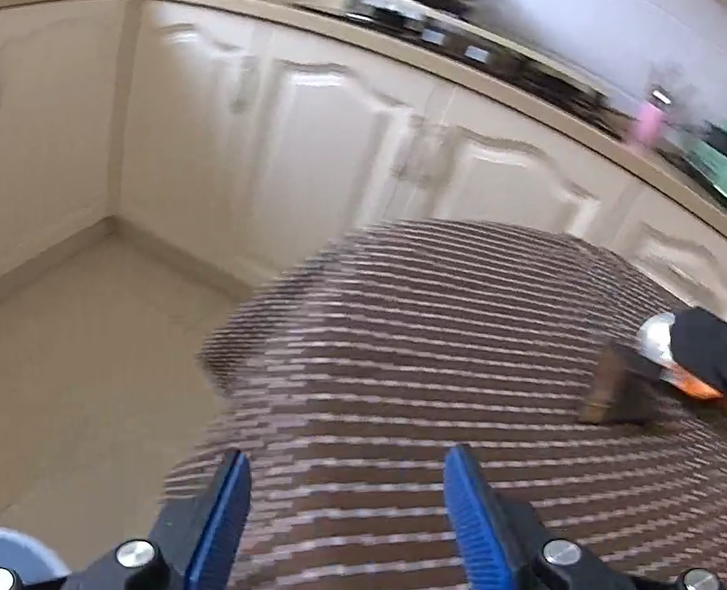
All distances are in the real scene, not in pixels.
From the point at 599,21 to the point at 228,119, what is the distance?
1.054 m

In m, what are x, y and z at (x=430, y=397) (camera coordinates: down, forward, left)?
(0.052, 0.244, -0.034)

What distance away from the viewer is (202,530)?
0.085 metres

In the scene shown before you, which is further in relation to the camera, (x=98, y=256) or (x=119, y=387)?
(x=98, y=256)

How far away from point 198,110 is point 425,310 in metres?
1.007

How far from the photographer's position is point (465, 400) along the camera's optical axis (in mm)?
250

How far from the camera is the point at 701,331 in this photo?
0.126m

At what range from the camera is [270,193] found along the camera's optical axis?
1131 millimetres

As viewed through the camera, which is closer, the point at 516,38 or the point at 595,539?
the point at 595,539

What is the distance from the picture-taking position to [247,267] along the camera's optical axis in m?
1.266

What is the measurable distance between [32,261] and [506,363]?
1.279 m

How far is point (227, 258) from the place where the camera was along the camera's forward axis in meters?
1.276

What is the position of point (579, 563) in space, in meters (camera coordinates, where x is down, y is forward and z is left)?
(0.048, 0.073, -0.040)

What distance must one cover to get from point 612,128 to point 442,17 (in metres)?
0.476

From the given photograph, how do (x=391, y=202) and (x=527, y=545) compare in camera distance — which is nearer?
(x=527, y=545)

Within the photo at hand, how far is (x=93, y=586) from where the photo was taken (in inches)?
2.45

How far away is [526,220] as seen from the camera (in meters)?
0.942
